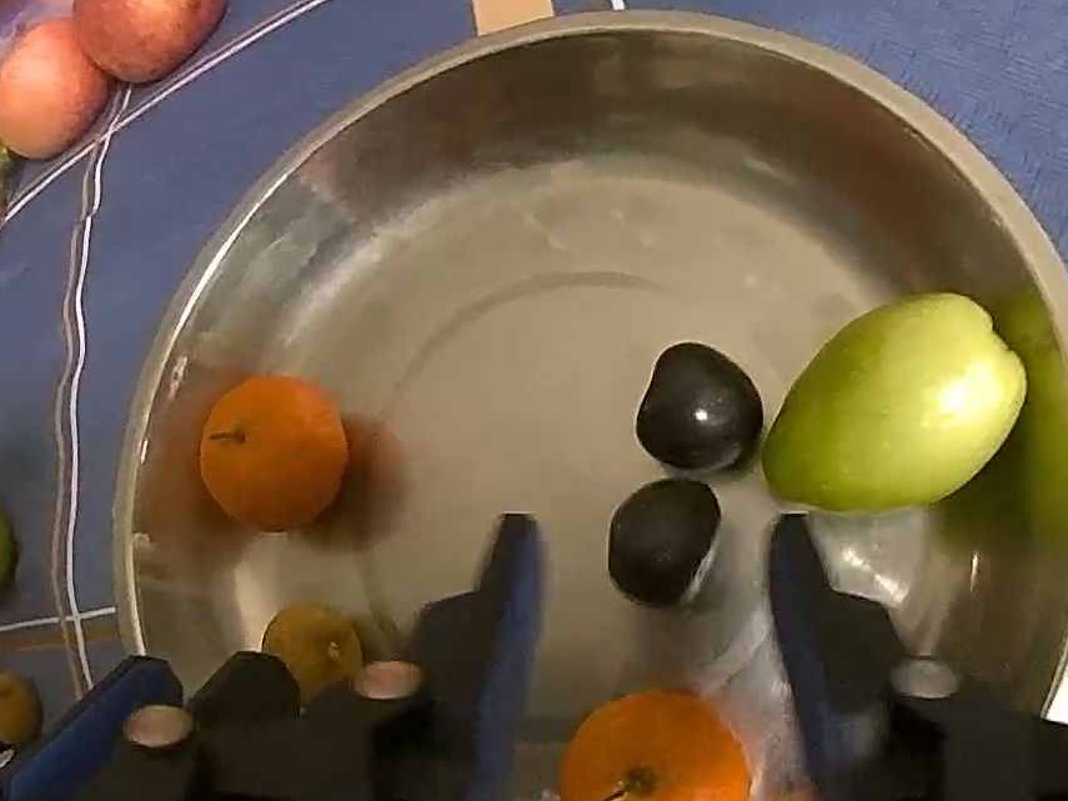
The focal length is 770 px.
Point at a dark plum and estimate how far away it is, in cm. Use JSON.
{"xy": [665, 541], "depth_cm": 14.6}
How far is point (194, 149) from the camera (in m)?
0.259
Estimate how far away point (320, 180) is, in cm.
19.8
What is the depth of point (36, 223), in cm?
28.3
